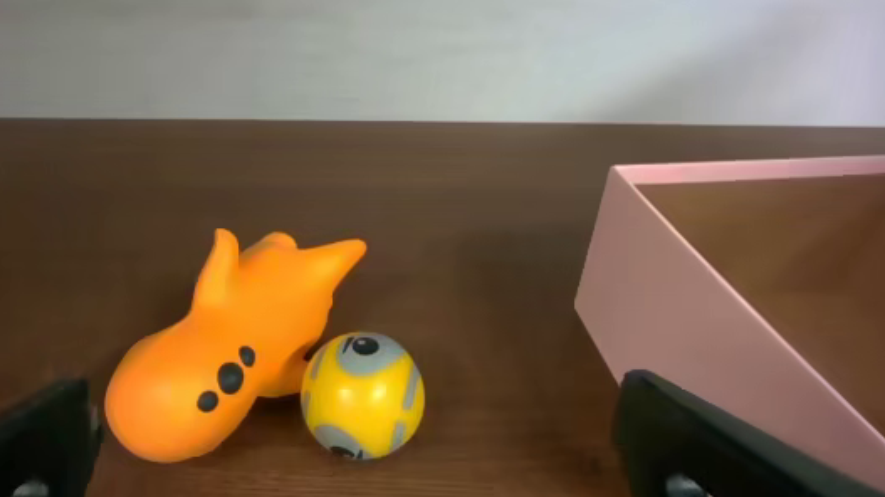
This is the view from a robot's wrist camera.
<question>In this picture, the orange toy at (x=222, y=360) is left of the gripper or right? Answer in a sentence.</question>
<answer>In the photo, the orange toy at (x=222, y=360) is found to the left of the gripper.</answer>
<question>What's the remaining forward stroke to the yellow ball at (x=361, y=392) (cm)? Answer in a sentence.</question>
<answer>The approach depth from the fingertips to the yellow ball at (x=361, y=392) is about 10.5 cm.</answer>
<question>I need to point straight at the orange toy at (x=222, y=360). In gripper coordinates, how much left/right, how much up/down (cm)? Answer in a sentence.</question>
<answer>To center the orange toy at (x=222, y=360) on the tool axis, the gripper moves 6.3 cm left and 9.9 cm down.</answer>
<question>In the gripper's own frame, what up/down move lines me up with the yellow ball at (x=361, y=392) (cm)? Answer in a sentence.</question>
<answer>In the end effector's frame, the vertical correction needed to align with the yellow ball at (x=361, y=392) is 10.2 cm down.</answer>
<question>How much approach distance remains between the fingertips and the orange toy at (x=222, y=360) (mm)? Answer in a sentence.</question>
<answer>Projected onto the approach axis, the distance from the fingertips to the orange toy at (x=222, y=360) comes to 122 mm.</answer>
